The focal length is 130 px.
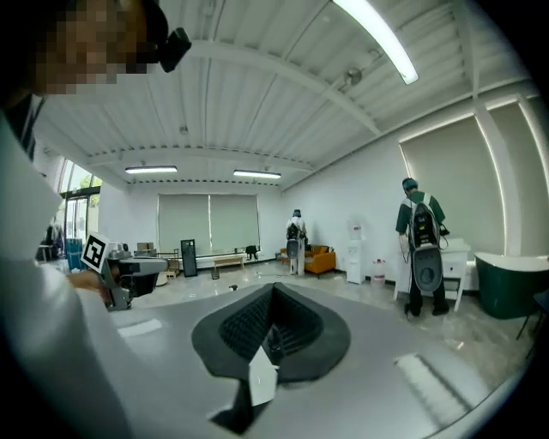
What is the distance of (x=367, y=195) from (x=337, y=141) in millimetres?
1329

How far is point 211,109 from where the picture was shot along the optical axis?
1425 millimetres

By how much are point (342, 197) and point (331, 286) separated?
2.05 metres

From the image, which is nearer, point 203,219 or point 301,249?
point 301,249

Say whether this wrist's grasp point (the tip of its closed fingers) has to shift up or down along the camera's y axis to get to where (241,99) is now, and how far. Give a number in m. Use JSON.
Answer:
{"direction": "up", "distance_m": 1.676}

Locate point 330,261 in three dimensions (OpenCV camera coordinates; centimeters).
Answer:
(146.0, 109.5, 306.4)

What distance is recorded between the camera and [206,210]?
4239 mm

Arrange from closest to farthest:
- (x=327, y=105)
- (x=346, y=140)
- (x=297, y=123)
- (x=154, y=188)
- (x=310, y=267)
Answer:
(x=327, y=105) → (x=297, y=123) → (x=346, y=140) → (x=310, y=267) → (x=154, y=188)

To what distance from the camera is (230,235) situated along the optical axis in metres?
4.53

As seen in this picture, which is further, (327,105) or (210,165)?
(210,165)

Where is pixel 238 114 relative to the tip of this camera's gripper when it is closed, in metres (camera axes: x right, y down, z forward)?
(-0.518, -1.647, 1.513)

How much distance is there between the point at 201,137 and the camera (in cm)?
197.5

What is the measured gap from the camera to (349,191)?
2.72 metres

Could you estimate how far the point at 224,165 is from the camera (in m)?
3.18

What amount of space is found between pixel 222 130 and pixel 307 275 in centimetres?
369.2

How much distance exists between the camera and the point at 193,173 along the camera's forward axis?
10.990ft

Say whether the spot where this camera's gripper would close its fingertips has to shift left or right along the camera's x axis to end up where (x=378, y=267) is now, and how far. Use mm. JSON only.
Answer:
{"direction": "right", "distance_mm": 1948}

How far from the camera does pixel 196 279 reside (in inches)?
117.25

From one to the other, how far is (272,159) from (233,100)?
5.560 ft

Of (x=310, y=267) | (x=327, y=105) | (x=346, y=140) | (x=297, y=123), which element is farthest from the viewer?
(x=310, y=267)

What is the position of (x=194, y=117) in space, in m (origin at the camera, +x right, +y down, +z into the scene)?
(-1.203, -1.555, 1.481)

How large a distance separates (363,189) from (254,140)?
248.2cm

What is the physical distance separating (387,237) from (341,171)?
1.82 meters

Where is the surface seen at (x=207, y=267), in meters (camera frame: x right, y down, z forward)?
(-2.218, 1.635, 3.912)

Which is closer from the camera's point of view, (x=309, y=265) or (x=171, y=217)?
(x=309, y=265)

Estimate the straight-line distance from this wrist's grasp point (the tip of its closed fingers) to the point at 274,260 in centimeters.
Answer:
515.7

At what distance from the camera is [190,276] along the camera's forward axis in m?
3.21
